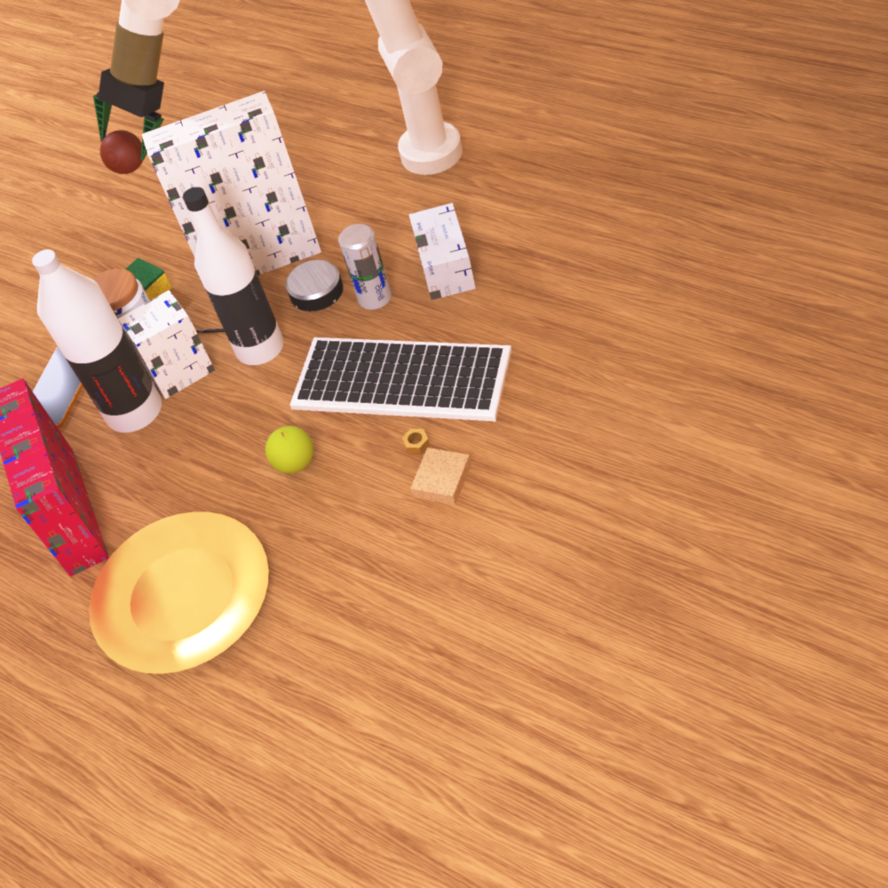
**Am I right that the box at [167, 344] is wider than 0.04 meters? (Y/N)**
Y.

**I'd like to know the width of the can at [365, 266]. Answer in metres. Number only.**
0.05

**Say the depth of the box at [167, 344]. Answer in metres. Number only.**
1.71

**What is the maximum extent of the box at [167, 344]? Answer in metres. Number only.**
0.14

**What is the distance between the can at [365, 266] and the ball at [121, 152], measured point to point? Answer in metres. Number only.**
0.42

